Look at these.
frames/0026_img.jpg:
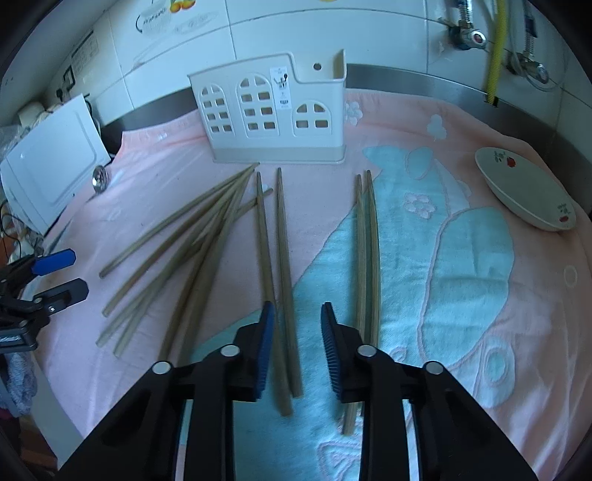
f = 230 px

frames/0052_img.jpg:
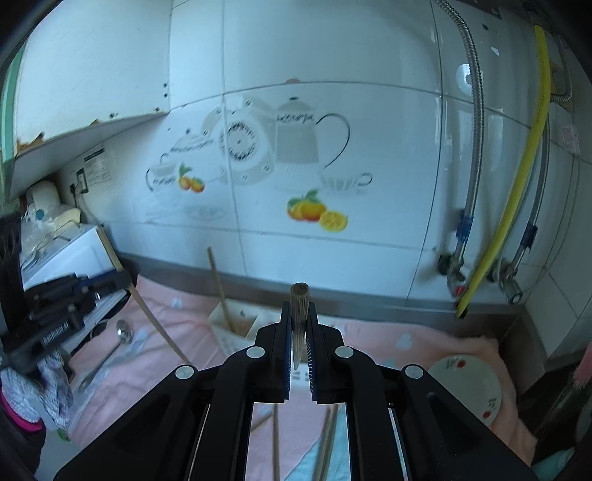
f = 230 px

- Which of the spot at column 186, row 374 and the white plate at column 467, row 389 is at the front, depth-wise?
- the spot at column 186, row 374
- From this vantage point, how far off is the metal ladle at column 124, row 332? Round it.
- 42cm
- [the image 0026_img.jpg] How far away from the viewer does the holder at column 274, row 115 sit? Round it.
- 23cm
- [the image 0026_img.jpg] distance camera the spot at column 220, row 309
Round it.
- 15cm
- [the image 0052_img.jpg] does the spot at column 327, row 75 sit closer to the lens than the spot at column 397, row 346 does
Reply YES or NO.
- YES
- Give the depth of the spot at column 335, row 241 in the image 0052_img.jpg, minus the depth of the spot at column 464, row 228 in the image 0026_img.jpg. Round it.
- 20cm
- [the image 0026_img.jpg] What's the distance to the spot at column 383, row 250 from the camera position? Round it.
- 17cm
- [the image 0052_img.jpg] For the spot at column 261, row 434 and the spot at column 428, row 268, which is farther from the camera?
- the spot at column 428, row 268
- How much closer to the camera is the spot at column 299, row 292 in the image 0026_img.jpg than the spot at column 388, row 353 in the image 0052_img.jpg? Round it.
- 25cm
